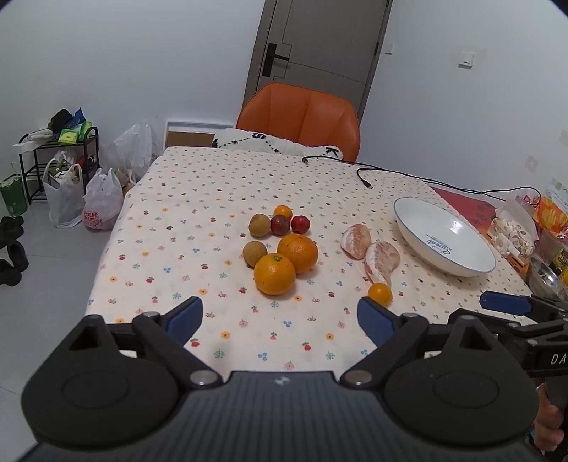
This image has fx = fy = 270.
Prompt: Looking at the small orange at [275, 272], how wide is it?
Response: 1.5 inches

Prompt: Camera-wise, the flowered cloth or the small orange at [275, 272], which is closer?
Response: the small orange

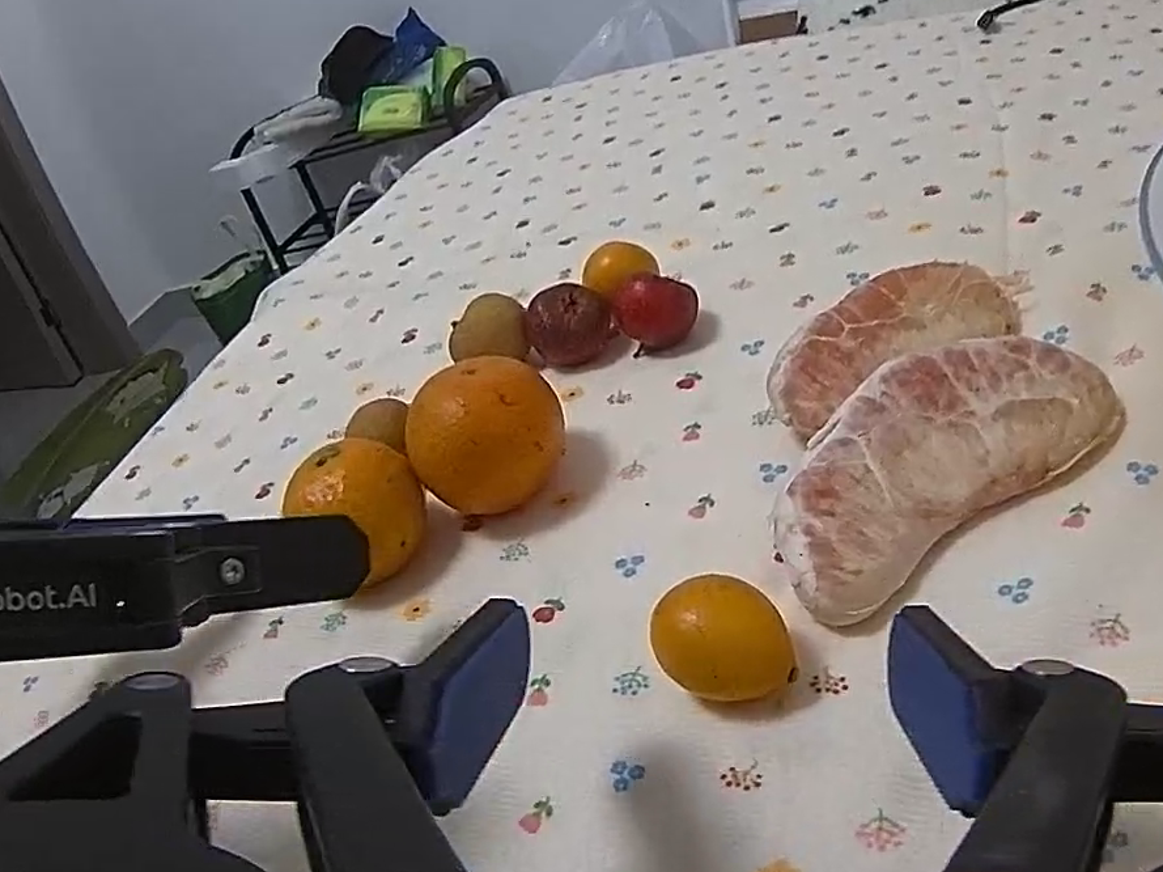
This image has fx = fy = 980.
Prompt: Looking at the smaller orange fruit at [717, 635], how wide is it?
Response: 1.0 inches

